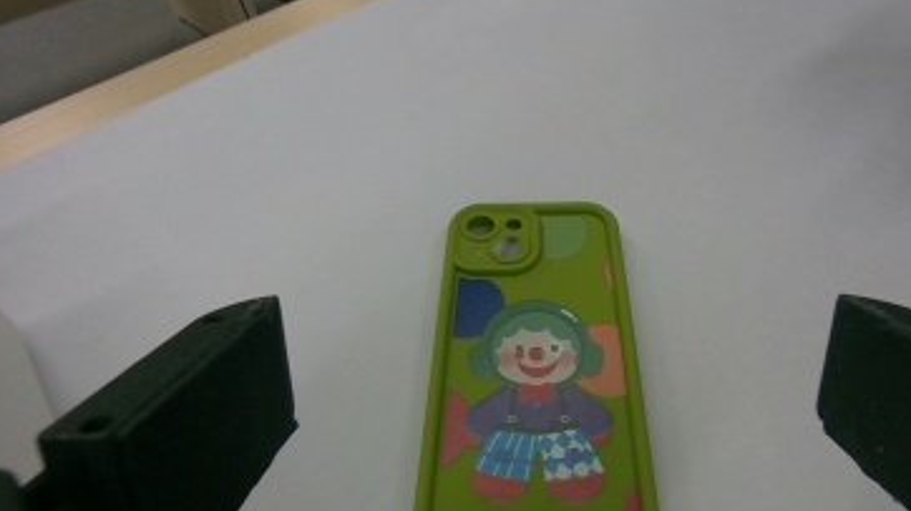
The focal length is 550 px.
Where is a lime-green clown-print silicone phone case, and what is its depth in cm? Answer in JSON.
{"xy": [534, 497], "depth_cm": 17.2}
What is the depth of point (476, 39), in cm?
39.3
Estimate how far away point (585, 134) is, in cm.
31.6
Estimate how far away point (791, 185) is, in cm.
28.3
